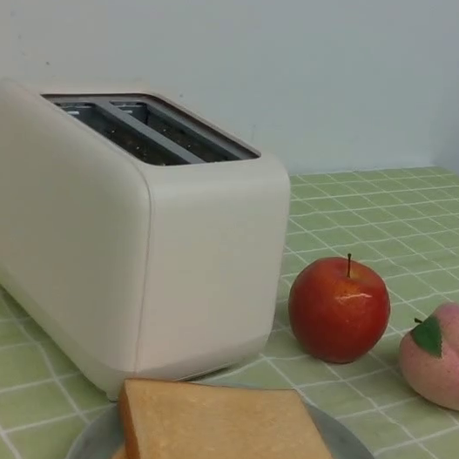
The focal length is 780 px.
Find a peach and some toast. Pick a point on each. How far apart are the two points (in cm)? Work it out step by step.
Peach: at (450, 351), depth ≈ 56.1 cm
Toast: at (226, 444), depth ≈ 43.6 cm
Difference across the image ≈ 14.7 cm
Depth difference = 56.1 - 43.6 = 12.5 cm
Total distance = sqrt(difference across the image^2 + depth difference^2) = sqrt(14.7^2 + 12.5^2) = 19.3 cm
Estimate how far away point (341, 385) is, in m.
0.59
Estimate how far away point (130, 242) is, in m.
0.46
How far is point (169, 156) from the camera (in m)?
0.50
